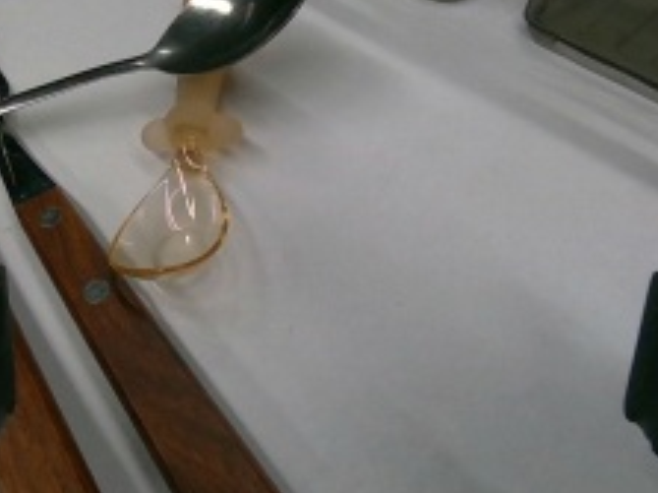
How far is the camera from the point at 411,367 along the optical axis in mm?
137

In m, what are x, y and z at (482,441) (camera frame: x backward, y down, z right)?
(-0.129, 0.038, 0.029)

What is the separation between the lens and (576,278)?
0.152 meters

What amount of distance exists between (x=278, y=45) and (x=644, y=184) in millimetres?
110

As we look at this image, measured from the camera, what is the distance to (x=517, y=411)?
0.132 meters

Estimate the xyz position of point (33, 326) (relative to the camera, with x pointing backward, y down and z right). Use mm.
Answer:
(-140, 18, -67)

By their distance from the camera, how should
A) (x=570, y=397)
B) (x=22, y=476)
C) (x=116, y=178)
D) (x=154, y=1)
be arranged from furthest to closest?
(x=154, y=1)
(x=116, y=178)
(x=570, y=397)
(x=22, y=476)

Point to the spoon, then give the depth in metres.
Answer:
(240,7), 0.162 metres

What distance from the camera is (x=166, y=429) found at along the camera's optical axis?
12.0 centimetres

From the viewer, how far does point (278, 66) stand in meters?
0.194

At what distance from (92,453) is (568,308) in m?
0.105

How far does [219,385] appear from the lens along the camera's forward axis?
5.25 inches

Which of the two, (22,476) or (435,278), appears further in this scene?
(435,278)

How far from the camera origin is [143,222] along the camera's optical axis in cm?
15.5

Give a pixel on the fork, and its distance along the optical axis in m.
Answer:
(69, 252), 0.143 m

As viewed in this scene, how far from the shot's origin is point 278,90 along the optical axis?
0.618 feet

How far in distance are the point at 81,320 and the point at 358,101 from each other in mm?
99

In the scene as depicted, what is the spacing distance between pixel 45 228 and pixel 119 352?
41 mm

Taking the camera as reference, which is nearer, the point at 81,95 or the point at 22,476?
the point at 22,476
